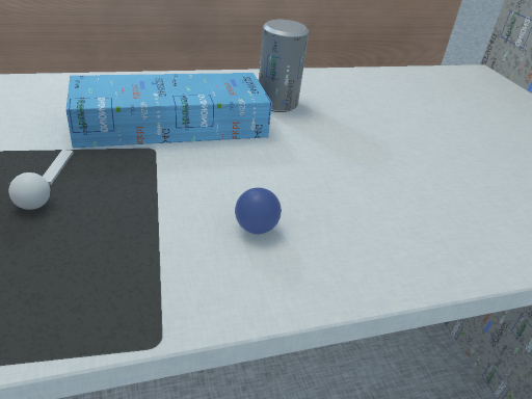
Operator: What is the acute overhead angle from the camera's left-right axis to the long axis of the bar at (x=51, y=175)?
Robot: approx. 88°
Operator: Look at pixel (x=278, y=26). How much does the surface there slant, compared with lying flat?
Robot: approx. 2°
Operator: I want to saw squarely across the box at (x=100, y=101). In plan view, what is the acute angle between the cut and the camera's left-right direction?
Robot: approx. 70°
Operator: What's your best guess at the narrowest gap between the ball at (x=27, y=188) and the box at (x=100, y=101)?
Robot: approx. 100 millimeters
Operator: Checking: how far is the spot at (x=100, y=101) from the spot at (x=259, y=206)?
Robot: approx. 265 millimeters
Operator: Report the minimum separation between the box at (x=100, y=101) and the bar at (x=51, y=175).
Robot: approx. 11 millimeters
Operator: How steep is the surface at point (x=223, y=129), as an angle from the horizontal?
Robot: approx. 90°
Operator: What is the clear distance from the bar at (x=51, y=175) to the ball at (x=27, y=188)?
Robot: approx. 23 millimeters
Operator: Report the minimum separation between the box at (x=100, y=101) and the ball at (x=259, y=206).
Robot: approx. 162 millimeters
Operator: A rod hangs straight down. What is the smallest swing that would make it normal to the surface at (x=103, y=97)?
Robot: approx. 0°
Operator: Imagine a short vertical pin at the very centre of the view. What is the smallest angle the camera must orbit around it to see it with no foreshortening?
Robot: approx. 37°
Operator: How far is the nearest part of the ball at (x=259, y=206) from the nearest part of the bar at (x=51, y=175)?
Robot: approx. 212 millimeters
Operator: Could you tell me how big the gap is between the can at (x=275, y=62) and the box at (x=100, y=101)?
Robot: approx. 10 millimeters
